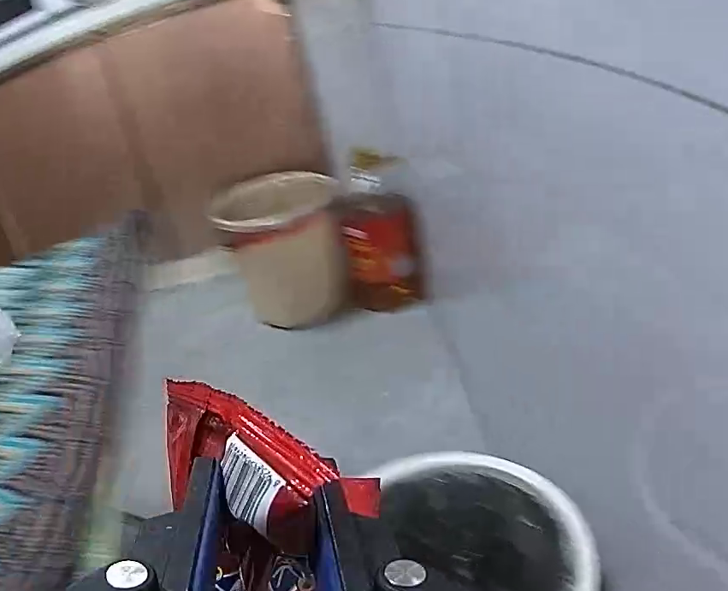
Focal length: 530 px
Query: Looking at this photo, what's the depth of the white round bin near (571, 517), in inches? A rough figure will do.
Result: I'd estimate 16 in.
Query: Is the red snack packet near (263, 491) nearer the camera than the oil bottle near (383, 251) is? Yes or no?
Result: Yes.
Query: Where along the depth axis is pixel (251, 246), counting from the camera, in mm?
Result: Close to 1054 mm.
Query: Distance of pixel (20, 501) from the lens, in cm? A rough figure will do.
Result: I'd say 23 cm.
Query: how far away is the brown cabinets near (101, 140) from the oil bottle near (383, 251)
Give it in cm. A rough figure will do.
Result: Just about 76 cm.
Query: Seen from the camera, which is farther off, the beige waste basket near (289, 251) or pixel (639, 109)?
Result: The more distant is the beige waste basket near (289, 251).
